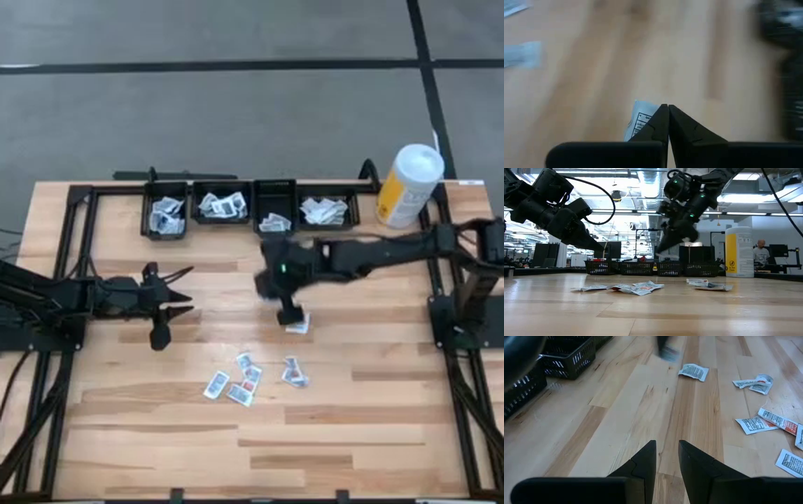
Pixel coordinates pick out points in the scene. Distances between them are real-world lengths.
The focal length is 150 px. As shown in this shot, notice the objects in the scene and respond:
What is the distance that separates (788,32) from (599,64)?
0.294 meters

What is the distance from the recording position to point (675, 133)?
81mm

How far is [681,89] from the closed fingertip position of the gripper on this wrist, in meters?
0.093

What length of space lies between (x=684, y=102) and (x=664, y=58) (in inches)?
2.53

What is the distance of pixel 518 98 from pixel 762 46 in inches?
13.85

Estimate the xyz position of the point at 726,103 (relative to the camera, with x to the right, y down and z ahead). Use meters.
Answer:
(0.101, 0.027, 0.211)

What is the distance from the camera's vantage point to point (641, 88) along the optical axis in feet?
0.604

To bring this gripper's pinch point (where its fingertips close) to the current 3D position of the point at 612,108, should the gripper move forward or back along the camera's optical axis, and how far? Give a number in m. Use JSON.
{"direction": "forward", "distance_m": 0.060}

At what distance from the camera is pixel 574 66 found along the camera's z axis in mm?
170

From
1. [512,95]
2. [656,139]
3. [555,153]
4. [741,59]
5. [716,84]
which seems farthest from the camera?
[741,59]

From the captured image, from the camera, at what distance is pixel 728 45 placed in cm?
24.2

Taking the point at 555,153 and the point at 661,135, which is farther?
the point at 661,135

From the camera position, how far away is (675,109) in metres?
0.097

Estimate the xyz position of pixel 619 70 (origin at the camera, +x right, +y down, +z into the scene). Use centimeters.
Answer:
(-4.1, -1.7, 18.3)

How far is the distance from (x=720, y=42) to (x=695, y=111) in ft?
0.399

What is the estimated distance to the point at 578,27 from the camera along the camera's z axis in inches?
7.26

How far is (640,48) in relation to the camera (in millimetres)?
199

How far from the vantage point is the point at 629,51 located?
0.193 metres

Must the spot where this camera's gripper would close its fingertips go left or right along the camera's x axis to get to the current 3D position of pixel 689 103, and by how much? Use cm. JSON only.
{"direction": "right", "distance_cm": 3.6}

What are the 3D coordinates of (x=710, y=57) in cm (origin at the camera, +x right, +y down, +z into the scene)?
(8.4, -3.9, 22.6)

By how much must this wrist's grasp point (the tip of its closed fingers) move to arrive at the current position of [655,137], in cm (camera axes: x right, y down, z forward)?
(-1.0, 0.3, -4.8)

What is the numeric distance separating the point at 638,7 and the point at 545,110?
17.4 cm

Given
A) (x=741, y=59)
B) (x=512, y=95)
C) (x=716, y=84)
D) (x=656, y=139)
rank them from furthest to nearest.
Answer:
(x=741, y=59), (x=716, y=84), (x=512, y=95), (x=656, y=139)

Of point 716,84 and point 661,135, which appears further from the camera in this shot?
point 716,84

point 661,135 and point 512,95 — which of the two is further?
point 512,95

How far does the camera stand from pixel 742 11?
0.276 m
